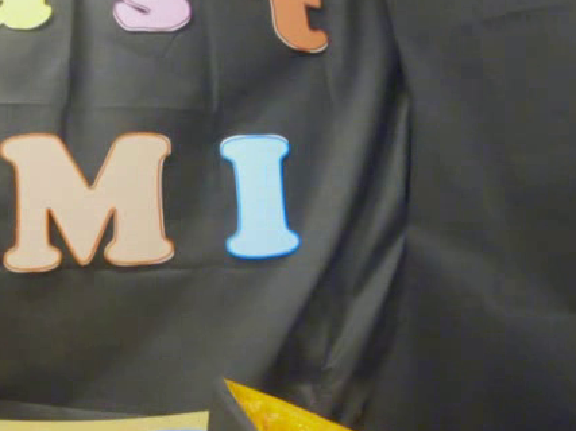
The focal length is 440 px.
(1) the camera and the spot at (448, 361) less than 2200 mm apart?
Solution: Yes
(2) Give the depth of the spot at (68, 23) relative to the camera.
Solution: About 832 mm
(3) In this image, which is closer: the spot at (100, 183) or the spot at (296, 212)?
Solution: The spot at (100, 183)
